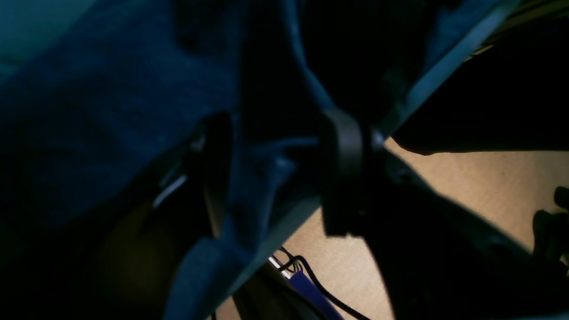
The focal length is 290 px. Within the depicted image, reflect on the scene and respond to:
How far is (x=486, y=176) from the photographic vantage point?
1.280 metres

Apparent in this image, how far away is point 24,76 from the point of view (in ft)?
0.457

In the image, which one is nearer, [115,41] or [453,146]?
[115,41]

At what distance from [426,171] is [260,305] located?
42.29 inches

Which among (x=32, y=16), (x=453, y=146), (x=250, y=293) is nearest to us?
(x=32, y=16)

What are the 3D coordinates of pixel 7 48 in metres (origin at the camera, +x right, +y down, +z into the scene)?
(-0.139, -0.056, 0.144)

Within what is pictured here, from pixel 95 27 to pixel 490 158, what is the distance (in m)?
1.523

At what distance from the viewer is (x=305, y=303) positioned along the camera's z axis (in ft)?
0.827

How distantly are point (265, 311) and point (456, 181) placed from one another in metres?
1.207

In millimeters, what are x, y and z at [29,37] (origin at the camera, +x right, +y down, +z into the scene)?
(-130, -63, 146)

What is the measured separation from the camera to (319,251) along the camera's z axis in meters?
0.993

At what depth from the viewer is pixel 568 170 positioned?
4.821 feet

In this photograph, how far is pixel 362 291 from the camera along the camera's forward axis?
1.043 meters

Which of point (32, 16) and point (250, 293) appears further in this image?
point (250, 293)

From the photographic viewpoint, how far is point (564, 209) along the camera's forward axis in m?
1.443

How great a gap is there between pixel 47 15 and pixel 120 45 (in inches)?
1.68

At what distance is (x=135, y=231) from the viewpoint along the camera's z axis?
6.5 cm

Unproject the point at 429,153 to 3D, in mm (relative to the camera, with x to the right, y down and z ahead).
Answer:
(548, -26, 1100)

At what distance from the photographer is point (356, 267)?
103.4 centimetres

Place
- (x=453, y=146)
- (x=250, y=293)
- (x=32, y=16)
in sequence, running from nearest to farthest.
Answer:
1. (x=32, y=16)
2. (x=250, y=293)
3. (x=453, y=146)
